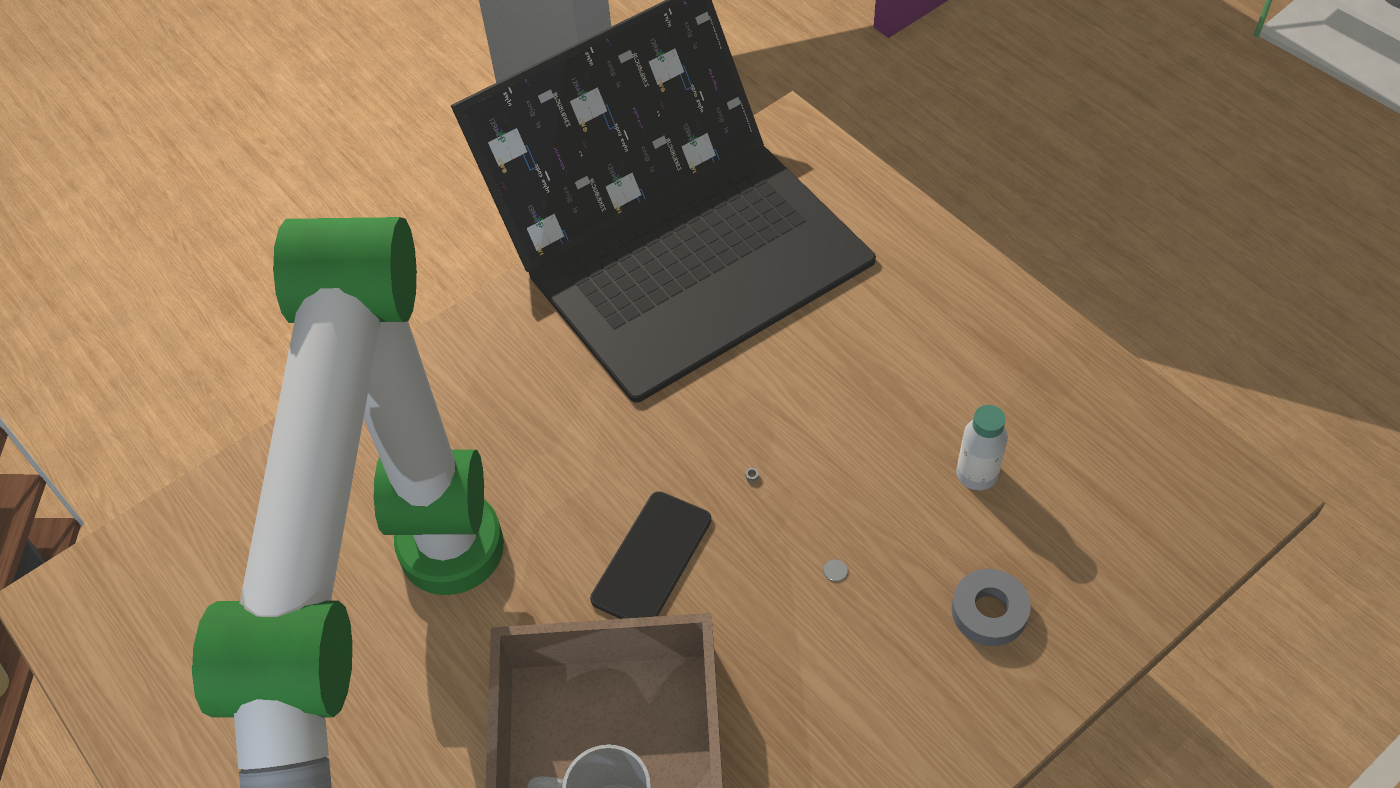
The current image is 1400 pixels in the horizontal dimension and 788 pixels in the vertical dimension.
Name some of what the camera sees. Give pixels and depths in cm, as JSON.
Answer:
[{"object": "coin", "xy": [835, 570], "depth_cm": 138.9}, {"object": "bottle", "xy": [982, 448], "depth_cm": 137.7}]

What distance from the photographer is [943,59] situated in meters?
2.90

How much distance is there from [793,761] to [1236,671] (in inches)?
43.43

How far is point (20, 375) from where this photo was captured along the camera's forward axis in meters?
2.53

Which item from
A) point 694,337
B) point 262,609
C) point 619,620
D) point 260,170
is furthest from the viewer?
point 260,170

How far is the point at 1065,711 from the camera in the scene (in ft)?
4.26

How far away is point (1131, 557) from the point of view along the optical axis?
1.39 m

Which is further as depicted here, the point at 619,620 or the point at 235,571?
the point at 235,571

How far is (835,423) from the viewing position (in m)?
1.49

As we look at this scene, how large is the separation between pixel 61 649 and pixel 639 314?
67.1cm

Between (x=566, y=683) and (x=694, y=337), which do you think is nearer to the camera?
(x=566, y=683)

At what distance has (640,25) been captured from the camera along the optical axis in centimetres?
159.9

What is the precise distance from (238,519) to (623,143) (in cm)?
59.0

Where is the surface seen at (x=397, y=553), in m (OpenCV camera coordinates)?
(-0.294, 0.155, 1.384)

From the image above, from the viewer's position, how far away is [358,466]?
1482 millimetres

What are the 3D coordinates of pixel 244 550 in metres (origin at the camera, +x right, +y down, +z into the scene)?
(-0.458, 0.157, 1.430)

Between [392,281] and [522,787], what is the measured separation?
19.77 inches

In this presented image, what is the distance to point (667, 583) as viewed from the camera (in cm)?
138.1
